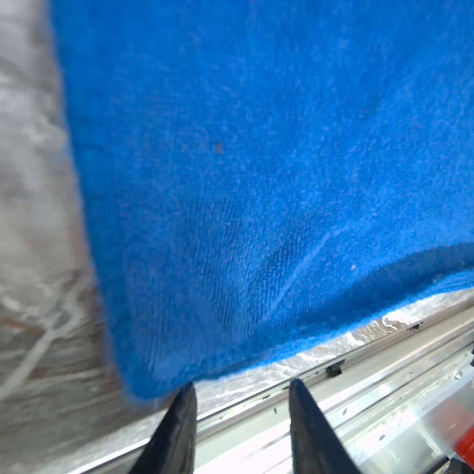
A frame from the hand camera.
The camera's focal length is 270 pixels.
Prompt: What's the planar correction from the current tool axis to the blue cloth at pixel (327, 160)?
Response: 1.0 inches to the right / 2.9 inches up.

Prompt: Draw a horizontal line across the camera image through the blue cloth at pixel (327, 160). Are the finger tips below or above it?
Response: Below.

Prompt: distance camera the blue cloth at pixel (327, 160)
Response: 3.1 inches.

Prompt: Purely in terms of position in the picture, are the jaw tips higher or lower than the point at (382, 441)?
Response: Higher.

